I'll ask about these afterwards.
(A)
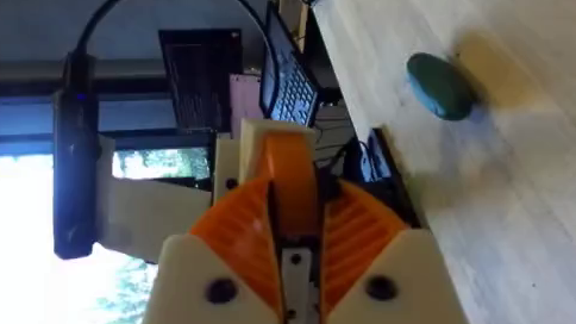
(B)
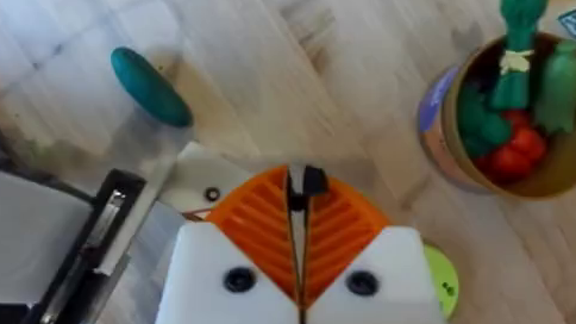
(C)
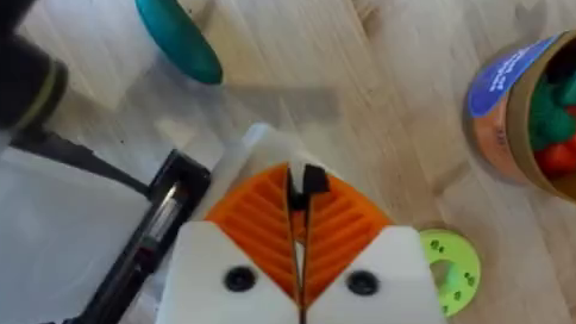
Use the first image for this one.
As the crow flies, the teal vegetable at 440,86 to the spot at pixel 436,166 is 0.09 metres.
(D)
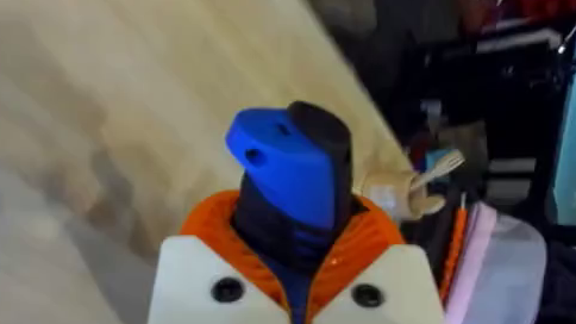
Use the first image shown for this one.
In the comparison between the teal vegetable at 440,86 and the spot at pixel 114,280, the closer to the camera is the teal vegetable at 440,86.
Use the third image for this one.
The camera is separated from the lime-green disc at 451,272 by 0.42 metres.
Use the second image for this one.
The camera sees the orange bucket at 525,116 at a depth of 0.41 metres.
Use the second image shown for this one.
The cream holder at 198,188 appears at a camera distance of 0.25 metres.
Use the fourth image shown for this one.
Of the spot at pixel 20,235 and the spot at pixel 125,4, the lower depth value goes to the spot at pixel 20,235.
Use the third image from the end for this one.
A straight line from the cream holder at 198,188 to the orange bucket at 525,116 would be 0.32 metres long.
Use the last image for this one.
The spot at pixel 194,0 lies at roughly 0.37 metres from the camera.
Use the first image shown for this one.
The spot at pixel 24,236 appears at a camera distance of 3.45 metres.
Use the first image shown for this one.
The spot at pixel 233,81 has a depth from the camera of 2.39 metres.
